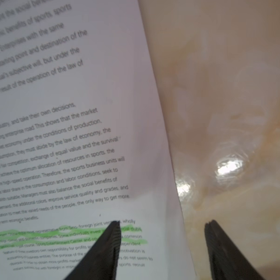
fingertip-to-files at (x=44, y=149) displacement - 8 cm left, then 3 cm up, then 4 cm forward
